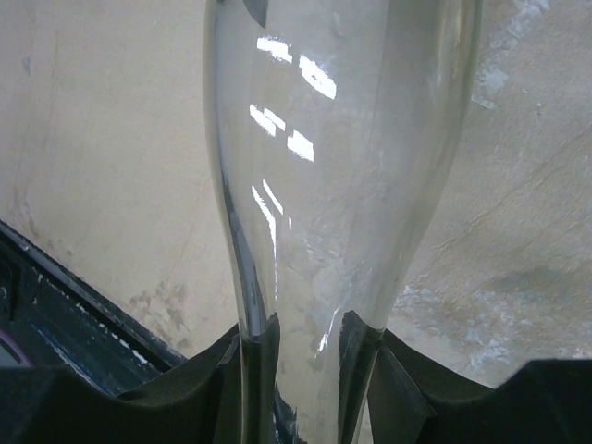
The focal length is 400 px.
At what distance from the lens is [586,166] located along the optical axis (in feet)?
0.534

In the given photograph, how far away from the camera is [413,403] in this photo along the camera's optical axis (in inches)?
2.48

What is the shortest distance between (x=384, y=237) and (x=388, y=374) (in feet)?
0.415

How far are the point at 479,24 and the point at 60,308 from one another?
17.55 inches

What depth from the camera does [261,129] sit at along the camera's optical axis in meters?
0.237

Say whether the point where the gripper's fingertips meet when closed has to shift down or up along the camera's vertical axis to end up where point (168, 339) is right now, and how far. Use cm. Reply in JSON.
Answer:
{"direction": "down", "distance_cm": 5.9}

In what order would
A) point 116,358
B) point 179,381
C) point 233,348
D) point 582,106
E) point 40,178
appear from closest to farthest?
point 179,381 < point 233,348 < point 582,106 < point 116,358 < point 40,178

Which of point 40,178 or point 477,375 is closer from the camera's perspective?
point 477,375

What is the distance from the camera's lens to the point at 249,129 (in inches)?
9.45

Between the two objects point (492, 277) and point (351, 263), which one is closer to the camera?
point (492, 277)

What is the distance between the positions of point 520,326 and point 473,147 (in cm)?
8.8

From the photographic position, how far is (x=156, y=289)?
1.097 ft

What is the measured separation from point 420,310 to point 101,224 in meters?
0.290

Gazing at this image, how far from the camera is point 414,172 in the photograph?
198 millimetres

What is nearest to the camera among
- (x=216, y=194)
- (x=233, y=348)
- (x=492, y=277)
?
(x=233, y=348)

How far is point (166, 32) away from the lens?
292mm

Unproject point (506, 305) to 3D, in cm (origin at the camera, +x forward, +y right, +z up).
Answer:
(18.7, 10.1, -4.0)

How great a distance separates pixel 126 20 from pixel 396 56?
23.0cm

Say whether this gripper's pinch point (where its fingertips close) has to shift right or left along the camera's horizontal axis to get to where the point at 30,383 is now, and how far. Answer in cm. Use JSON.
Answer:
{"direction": "left", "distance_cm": 2.7}

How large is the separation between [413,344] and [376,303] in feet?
0.098

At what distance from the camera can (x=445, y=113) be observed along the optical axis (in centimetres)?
18.8

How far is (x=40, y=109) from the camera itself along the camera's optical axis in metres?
0.401

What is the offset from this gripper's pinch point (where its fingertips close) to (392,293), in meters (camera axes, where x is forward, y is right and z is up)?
(0.070, 0.048, -0.001)

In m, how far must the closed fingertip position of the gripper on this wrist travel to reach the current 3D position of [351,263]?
0.071

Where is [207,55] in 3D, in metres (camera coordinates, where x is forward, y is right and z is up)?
(0.273, -0.059, 0.112)

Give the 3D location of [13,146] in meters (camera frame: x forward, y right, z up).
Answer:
(0.440, -0.301, 0.080)
